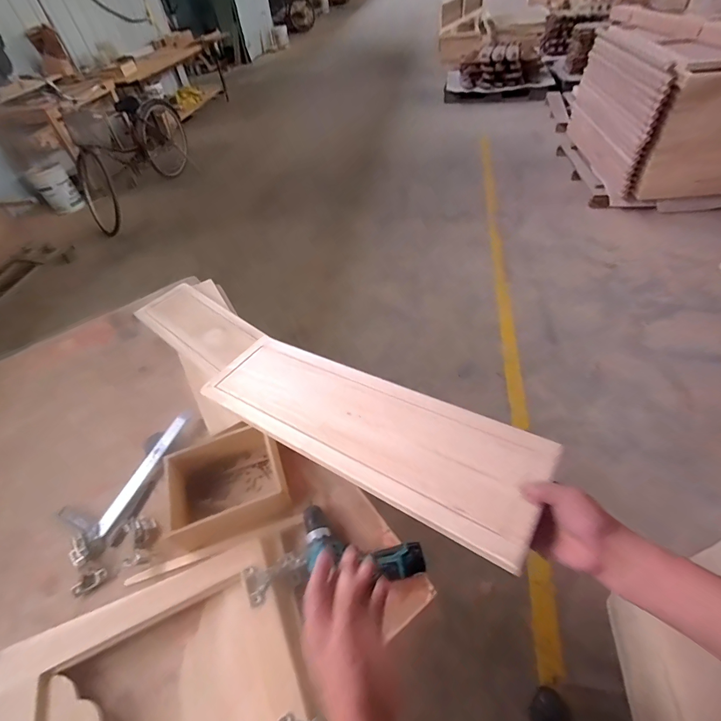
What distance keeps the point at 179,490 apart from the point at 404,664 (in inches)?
32.13

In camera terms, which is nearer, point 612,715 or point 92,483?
point 92,483

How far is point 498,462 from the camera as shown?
492 millimetres

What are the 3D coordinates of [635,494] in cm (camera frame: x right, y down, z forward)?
(110.4, 54.0, 152.8)

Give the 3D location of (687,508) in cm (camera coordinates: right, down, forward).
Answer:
(123.4, 56.0, 143.3)

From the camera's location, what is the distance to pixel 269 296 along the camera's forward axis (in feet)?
8.70

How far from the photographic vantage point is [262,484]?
0.80 metres

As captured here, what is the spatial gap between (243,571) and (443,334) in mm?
1649

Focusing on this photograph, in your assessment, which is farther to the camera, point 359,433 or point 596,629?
point 596,629

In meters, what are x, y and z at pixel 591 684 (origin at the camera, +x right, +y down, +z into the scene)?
(0.654, 0.916, 1.076)

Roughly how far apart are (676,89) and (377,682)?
288.7 centimetres

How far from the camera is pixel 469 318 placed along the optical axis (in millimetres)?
2015

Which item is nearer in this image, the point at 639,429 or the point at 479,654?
the point at 479,654

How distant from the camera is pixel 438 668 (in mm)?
1050

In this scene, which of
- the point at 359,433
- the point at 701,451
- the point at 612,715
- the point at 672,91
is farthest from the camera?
the point at 672,91

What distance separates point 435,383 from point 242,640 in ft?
5.23

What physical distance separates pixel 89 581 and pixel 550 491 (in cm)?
80.6

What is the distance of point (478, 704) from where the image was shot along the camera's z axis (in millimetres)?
1014

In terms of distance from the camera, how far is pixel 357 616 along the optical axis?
36.3 centimetres

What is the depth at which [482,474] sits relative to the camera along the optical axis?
0.48 m

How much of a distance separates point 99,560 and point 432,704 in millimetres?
929

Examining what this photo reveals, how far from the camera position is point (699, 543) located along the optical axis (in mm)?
1427

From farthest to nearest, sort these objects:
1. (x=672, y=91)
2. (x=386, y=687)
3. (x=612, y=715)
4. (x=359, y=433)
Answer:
(x=672, y=91), (x=612, y=715), (x=359, y=433), (x=386, y=687)
